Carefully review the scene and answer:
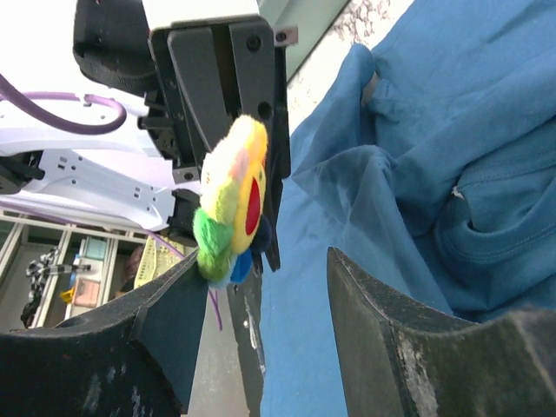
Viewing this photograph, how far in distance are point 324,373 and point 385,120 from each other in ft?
0.855

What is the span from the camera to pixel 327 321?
0.362 meters

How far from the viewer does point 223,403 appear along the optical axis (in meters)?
0.542

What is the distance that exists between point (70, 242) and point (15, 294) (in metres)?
0.522

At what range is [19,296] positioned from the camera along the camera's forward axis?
2.321 m

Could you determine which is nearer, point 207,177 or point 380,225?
point 207,177

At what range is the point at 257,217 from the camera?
0.138m

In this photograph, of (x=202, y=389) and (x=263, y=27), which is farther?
(x=202, y=389)

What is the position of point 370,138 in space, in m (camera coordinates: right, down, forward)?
(0.089, -0.072, 0.336)

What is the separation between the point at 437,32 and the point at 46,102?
1.227ft

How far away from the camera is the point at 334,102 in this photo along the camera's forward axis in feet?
1.044

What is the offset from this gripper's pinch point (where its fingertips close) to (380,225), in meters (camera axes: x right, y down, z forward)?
(0.061, -0.012, 0.040)

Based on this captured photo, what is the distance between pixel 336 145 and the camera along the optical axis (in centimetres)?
30.1

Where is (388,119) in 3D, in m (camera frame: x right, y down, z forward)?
(0.103, -0.088, 0.325)

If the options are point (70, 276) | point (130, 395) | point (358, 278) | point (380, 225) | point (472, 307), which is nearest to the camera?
point (130, 395)

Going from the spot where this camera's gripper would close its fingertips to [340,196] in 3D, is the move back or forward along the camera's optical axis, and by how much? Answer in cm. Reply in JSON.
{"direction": "forward", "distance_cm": 10.6}

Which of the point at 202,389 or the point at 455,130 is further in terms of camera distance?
the point at 202,389

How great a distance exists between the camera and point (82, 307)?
229.2 cm

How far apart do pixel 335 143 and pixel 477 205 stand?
13.0cm

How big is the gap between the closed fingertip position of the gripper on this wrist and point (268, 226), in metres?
0.019

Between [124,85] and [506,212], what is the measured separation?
27.6 cm

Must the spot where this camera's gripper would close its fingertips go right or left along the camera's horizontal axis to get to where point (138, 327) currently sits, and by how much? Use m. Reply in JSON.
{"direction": "left", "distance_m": 0.026}

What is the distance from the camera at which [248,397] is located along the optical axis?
47.8cm

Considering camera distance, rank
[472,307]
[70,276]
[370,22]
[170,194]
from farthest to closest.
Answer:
1. [70,276]
2. [170,194]
3. [370,22]
4. [472,307]

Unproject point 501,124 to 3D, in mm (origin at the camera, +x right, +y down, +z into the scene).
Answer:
(124, -49, 189)

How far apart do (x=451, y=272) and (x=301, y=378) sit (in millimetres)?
224

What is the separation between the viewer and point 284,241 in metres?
0.476
